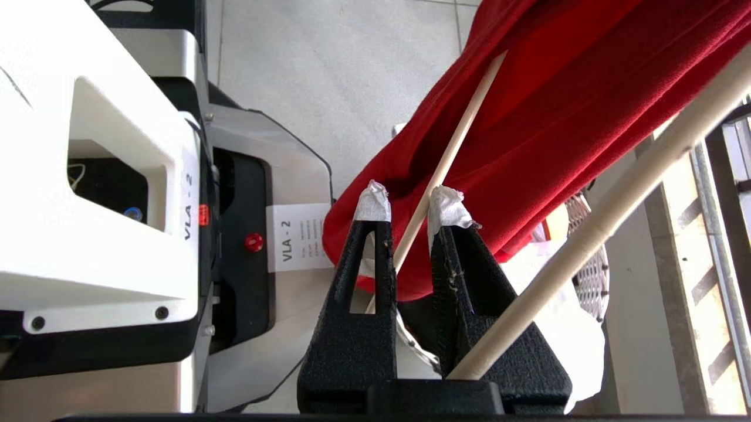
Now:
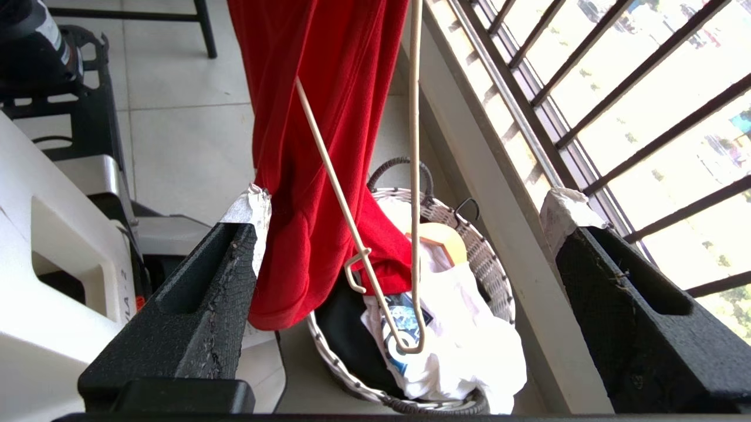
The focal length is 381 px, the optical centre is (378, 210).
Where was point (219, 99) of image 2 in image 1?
out of view
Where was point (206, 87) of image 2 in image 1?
out of view
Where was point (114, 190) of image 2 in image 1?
[189, 75]
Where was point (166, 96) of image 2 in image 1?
out of view
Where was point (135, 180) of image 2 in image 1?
[221, 60]
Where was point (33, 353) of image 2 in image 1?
[64, 283]
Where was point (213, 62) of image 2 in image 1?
out of view
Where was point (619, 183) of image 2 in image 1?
out of view
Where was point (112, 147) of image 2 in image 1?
[194, 21]
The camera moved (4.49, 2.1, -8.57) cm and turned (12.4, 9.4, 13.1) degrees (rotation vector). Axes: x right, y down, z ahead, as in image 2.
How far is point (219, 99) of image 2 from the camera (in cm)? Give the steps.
Same point in image 1: out of view, so can't triangulate
Depth ~ 114.9 cm
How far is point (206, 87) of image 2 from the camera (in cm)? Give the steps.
Same point in image 1: out of view, so can't triangulate
Depth ~ 115.9 cm
